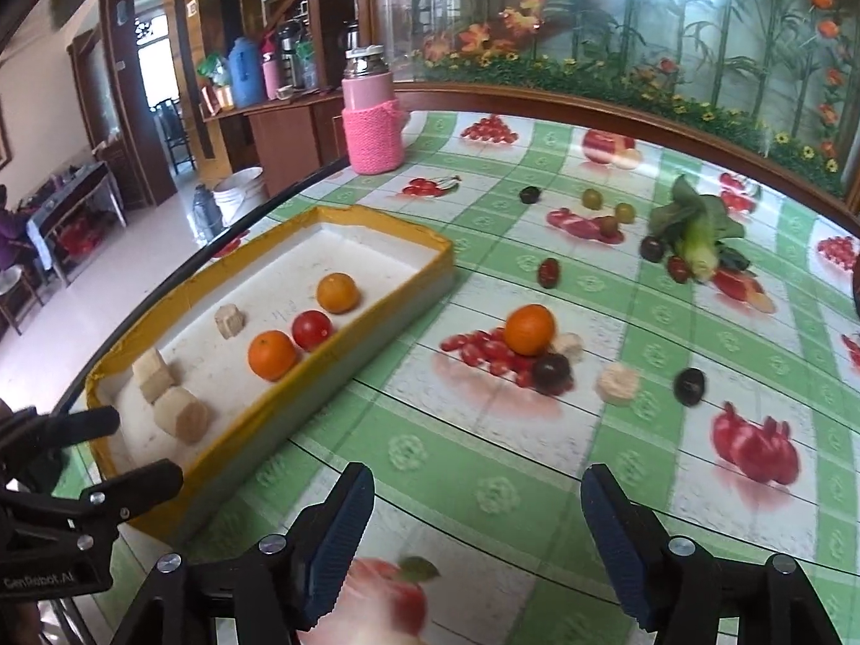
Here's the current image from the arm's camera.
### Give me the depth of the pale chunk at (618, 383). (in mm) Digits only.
230

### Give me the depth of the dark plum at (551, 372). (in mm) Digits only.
229

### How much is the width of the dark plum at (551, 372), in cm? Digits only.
2.5

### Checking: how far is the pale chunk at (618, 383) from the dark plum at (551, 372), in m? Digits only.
0.045

